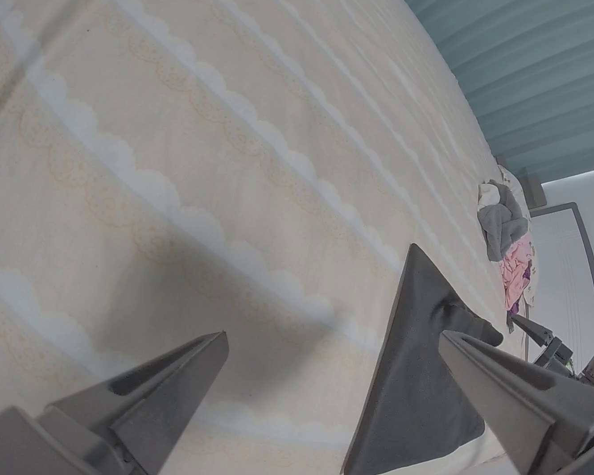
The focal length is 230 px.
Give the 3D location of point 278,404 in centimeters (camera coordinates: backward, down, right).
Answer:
(-11.7, 9.5, -1.3)

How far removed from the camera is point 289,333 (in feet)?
0.431

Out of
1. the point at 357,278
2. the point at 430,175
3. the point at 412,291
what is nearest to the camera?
the point at 357,278

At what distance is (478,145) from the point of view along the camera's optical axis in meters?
0.684

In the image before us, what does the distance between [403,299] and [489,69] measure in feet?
5.253

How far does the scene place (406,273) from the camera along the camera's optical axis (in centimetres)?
20.3

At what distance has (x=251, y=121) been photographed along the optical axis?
14.1 cm

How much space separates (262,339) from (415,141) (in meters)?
0.312

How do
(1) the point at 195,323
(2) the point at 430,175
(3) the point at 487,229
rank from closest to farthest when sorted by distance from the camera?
(1) the point at 195,323, (2) the point at 430,175, (3) the point at 487,229

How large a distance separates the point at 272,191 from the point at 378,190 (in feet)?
0.375

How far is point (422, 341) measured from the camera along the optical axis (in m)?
0.188

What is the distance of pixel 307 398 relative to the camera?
12.8 cm

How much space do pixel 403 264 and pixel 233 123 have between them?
191mm

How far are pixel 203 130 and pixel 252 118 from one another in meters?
0.036

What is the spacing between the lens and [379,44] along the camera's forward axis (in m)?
0.292

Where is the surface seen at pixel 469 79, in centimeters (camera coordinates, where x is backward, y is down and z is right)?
(-97.1, -97.3, 102.0)

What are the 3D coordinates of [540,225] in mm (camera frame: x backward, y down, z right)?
(-991, -60, 1557)

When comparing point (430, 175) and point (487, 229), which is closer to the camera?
point (430, 175)

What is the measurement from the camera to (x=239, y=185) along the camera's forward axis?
13.1cm

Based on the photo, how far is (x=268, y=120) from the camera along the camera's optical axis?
14.9 centimetres

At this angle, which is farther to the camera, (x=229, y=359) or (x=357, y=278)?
(x=357, y=278)

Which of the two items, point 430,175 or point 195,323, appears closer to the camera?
point 195,323

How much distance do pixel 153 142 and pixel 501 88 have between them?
5.701 ft
